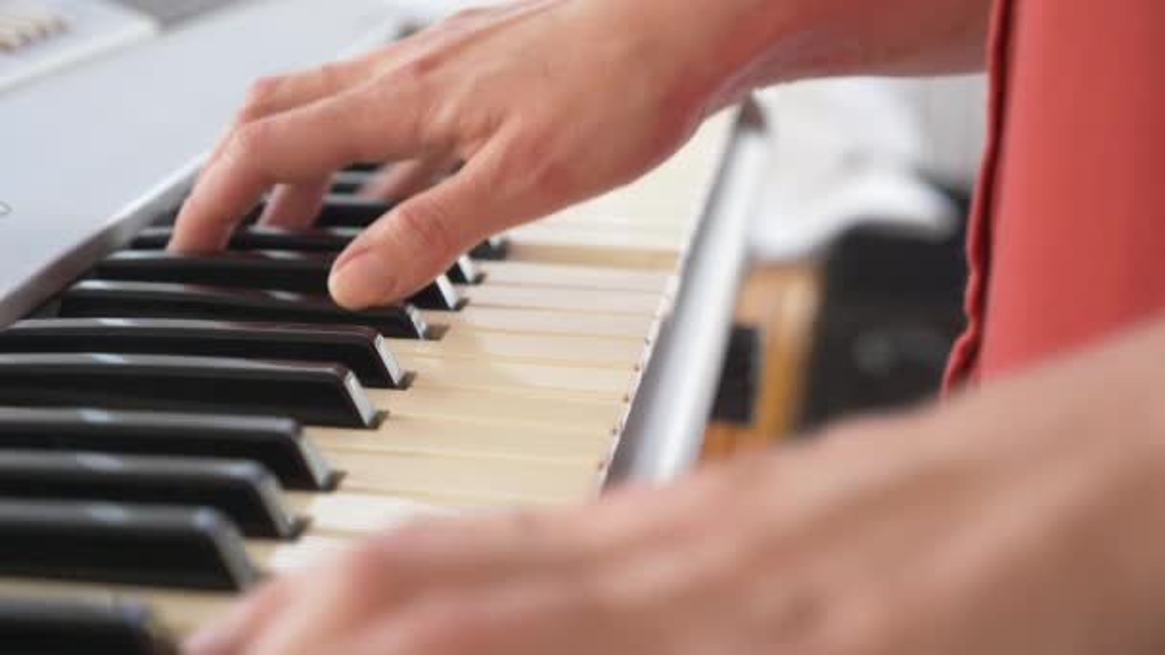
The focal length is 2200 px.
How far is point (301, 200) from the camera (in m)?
0.547
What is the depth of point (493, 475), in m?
0.437
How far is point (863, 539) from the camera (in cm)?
34.0
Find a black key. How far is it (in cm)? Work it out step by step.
Position in the image: (230, 307)
Opposite edges: (62, 295), (426, 326)
Size in pixels = sqrt((426 - 62)**2 + (326 - 295)**2) = 365 px
Real size ~ 8.3 cm
Depth = focal length * real size / size in pixels = 2200 * 8.3 / 365 = 50.0 cm
